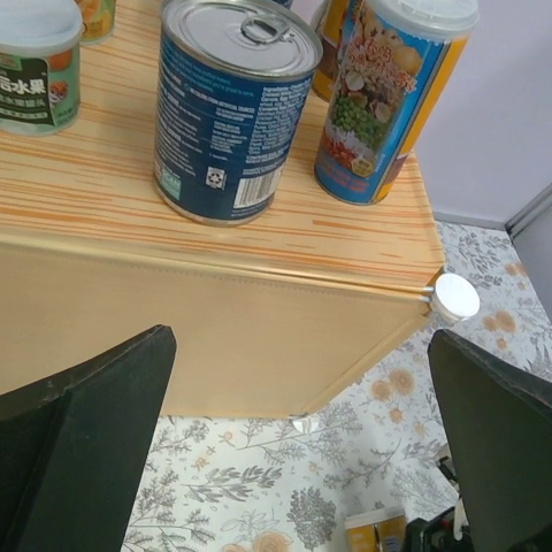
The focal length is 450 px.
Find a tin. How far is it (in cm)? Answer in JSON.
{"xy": [405, 45], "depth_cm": 24.1}
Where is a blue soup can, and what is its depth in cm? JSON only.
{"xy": [239, 60], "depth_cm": 21.4}
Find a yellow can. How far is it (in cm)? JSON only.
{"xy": [99, 33], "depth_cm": 33.9}
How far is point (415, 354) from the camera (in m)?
0.69
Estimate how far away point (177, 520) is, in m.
0.45
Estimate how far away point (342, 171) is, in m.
0.32
